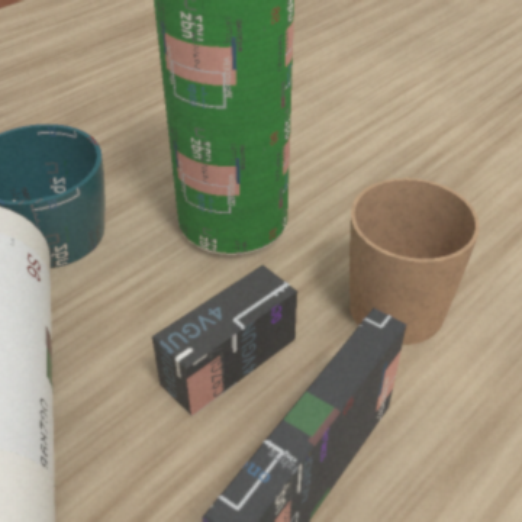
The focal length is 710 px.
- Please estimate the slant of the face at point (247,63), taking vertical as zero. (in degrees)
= 0
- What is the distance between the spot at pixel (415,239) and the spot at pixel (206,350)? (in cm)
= 11.0
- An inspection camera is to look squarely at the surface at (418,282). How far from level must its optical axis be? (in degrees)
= 4
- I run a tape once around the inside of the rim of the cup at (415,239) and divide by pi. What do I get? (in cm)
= 4.6
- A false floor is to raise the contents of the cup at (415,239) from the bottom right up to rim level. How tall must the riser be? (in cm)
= 4.5
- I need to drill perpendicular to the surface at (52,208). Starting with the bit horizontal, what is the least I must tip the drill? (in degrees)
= 2
